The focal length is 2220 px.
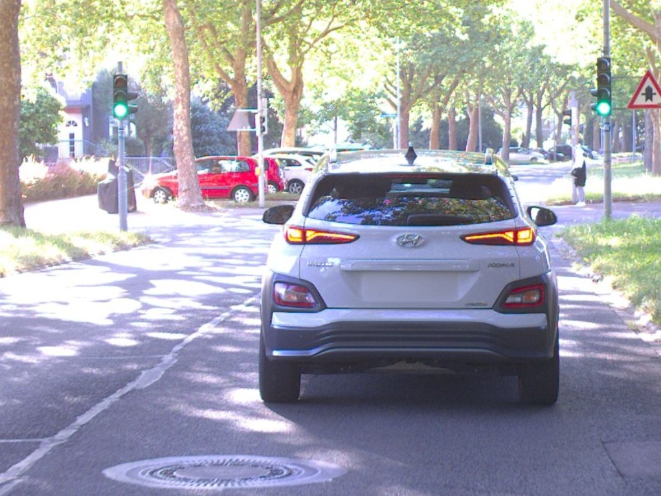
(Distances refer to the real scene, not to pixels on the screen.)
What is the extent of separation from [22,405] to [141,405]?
2.70 feet

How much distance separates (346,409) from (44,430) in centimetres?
189

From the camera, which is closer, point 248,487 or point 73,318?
point 248,487

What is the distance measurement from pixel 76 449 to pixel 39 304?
1155cm

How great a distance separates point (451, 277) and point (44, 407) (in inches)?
111

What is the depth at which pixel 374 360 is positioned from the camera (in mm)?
12755

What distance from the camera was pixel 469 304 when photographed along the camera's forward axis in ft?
41.8

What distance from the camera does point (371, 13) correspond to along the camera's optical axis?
7922cm

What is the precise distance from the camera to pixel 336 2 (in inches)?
3074

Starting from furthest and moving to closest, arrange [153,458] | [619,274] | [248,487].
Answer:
1. [619,274]
2. [153,458]
3. [248,487]

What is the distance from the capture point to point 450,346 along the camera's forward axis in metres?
12.7

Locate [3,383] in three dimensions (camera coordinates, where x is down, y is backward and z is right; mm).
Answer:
(913, -15253, -2222)

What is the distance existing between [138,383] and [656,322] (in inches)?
233

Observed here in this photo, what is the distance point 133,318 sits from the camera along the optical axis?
68.7ft

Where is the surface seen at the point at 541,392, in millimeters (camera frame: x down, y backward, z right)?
(848, -13064, 1246)

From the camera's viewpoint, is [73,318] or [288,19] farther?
[288,19]

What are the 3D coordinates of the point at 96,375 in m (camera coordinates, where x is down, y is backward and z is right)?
(0.89, -15.67, -1.64)

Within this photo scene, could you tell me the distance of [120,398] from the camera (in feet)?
46.7

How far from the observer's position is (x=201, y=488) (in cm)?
1043

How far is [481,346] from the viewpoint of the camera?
12.7 m

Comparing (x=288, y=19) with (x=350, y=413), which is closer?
(x=350, y=413)

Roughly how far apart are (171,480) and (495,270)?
2.85 meters

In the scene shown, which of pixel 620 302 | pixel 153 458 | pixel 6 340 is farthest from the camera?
pixel 620 302
